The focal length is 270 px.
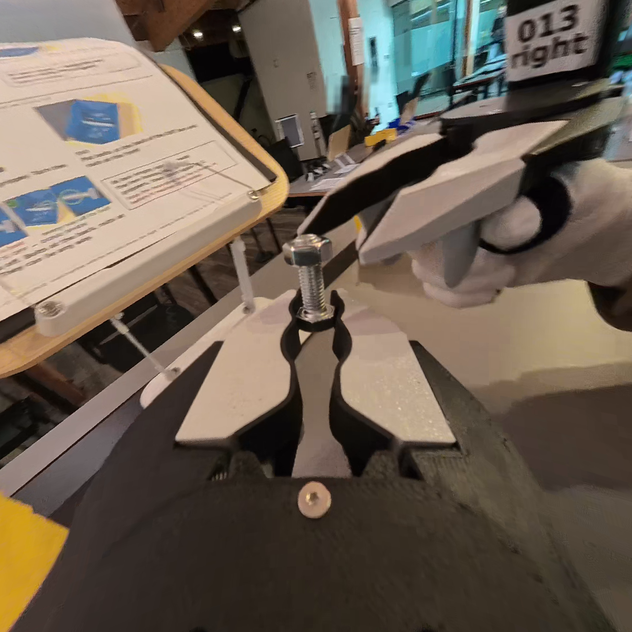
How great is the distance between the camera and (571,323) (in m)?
0.262

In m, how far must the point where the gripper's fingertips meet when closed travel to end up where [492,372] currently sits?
0.205

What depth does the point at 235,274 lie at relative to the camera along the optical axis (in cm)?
320.4

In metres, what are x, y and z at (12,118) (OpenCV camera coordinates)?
(-0.267, -0.174, 0.234)

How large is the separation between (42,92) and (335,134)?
8.309ft

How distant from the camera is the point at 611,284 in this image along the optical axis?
0.172 meters

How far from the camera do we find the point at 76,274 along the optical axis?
20.6 cm

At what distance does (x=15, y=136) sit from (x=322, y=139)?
4.348m

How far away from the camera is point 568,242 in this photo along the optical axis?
0.495 feet

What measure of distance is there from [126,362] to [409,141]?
1732mm

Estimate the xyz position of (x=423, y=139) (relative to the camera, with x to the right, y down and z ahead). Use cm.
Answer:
(5.8, -9.6, 14.4)

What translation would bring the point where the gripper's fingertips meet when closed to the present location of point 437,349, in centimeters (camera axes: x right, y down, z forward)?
(13.0, 4.6, 14.0)

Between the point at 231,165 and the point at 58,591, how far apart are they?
0.336 m

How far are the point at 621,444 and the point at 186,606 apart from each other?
0.276 meters

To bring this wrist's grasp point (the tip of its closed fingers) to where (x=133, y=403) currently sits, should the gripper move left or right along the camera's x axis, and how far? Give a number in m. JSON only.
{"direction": "left", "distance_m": 0.242}

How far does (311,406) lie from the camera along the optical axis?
274 mm

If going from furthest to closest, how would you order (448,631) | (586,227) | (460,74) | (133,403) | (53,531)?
(460,74) → (133,403) → (53,531) → (586,227) → (448,631)

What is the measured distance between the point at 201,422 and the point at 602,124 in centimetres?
16.4

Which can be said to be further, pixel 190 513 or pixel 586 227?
pixel 586 227

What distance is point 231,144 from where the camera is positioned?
30.8 cm

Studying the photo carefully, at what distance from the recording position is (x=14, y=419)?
4.973 feet

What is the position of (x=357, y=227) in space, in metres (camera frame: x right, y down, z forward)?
(0.082, -0.174, 0.520)

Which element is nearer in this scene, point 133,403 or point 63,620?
point 63,620

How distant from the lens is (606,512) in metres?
0.162

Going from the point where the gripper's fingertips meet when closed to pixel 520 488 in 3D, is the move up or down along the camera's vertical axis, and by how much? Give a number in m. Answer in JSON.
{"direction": "down", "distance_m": 0.046}

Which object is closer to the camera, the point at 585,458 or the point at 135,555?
the point at 135,555

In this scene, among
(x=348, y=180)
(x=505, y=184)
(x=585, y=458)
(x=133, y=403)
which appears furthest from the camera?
(x=133, y=403)
